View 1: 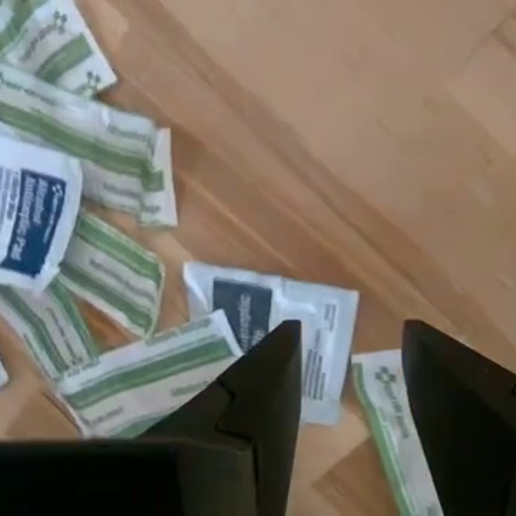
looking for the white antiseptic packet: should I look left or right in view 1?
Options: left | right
left
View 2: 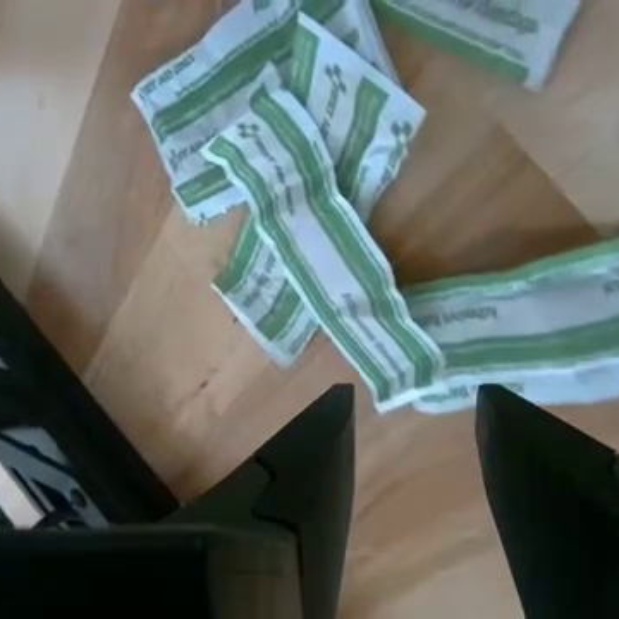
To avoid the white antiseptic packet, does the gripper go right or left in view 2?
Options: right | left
left
